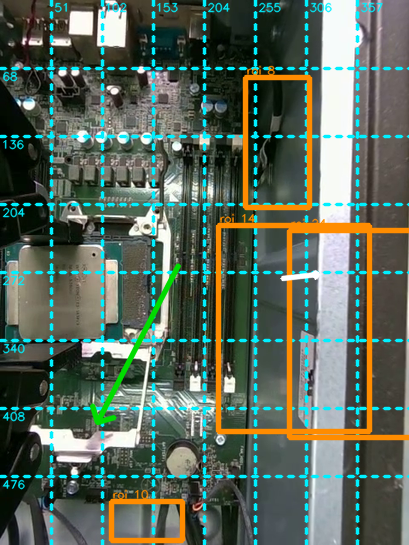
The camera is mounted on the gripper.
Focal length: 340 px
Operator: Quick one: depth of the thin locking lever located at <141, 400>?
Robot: 21.8 cm.
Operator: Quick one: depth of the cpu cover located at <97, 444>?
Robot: 16.8 cm.
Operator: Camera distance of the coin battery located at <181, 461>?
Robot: 21.1 cm.
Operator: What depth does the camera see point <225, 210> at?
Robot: 21.9 cm.
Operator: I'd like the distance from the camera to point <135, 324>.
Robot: 21.5 cm.
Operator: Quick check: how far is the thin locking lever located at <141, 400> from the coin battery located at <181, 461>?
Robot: 4.6 cm.
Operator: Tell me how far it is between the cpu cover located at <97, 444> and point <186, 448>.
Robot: 6.6 cm.
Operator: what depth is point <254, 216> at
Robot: 21.9 cm.
